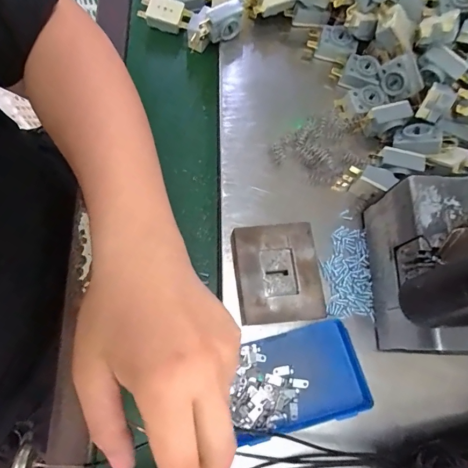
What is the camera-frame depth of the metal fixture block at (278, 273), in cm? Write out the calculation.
Edge pixels: (271, 224), (284, 322)
Physical size across the line of sight ≈ 8.1 cm
Size in pixels = √((284 - 271)² + (322 - 224)²) = 99 px
Focal length ≈ 370 px
Distance from the camera = focal length · physical size / size in pixels = 370 · 8.1 / 99 = 30.3 cm
